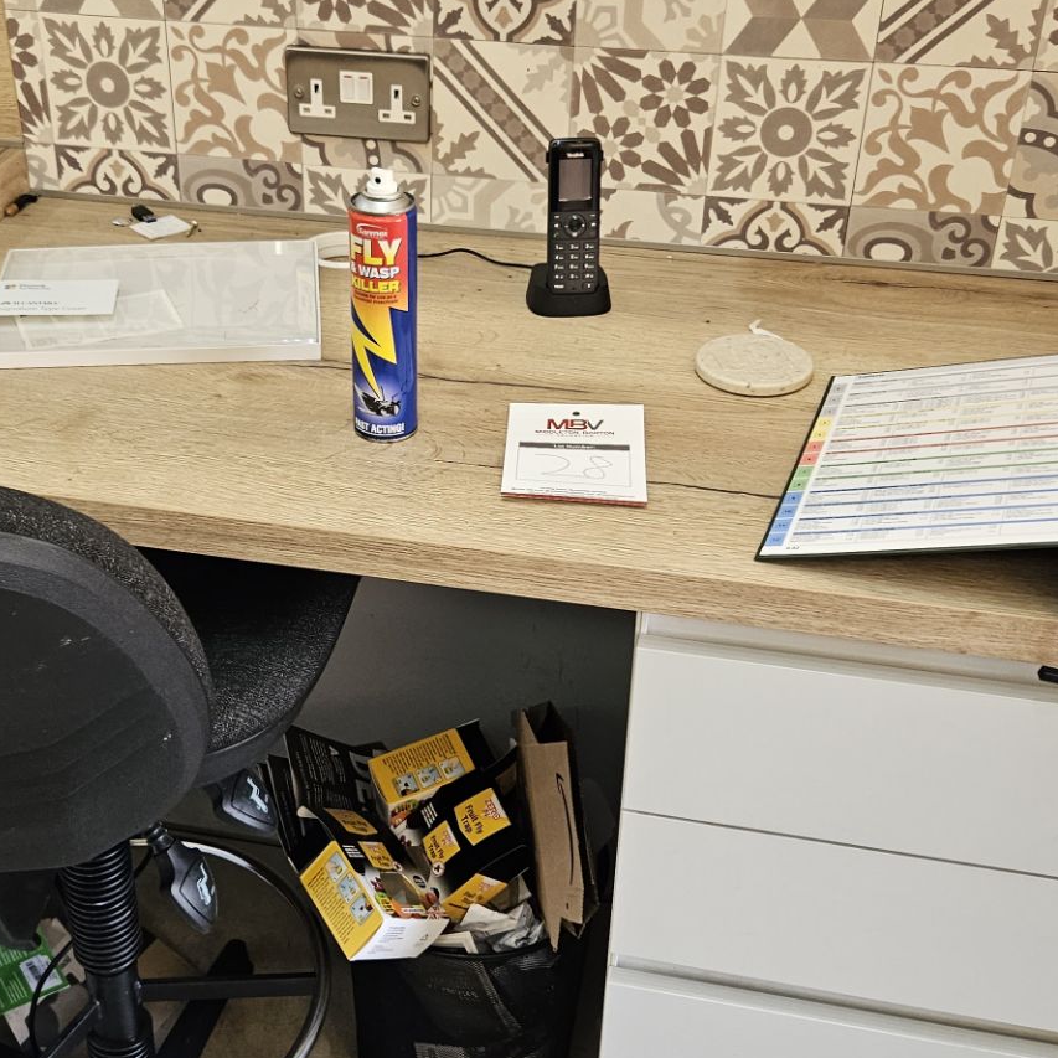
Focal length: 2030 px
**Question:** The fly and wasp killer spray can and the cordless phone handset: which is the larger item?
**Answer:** It'd be the fly and wasp killer spray can.

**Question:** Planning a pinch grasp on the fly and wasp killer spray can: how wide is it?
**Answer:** Probably around 5 cm.

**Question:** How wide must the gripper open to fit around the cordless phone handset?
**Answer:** Around 5 cm across.

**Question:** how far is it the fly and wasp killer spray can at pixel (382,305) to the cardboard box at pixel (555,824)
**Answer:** I'd say 55 cm.

